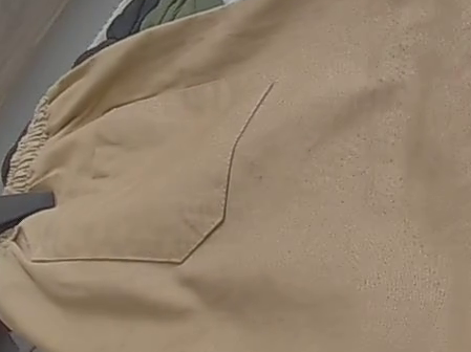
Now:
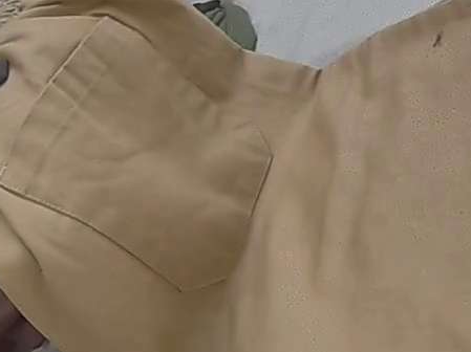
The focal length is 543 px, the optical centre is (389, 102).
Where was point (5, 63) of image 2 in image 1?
moved
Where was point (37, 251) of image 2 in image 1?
moved
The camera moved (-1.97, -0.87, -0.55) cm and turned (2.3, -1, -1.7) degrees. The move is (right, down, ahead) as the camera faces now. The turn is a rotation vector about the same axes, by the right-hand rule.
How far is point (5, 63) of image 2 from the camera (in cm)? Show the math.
Match in image 1: it moved, so can't triangulate
Depth: about 25.0 cm
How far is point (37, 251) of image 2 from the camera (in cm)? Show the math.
Match in image 1: it moved, so can't triangulate
Depth: about 21.6 cm
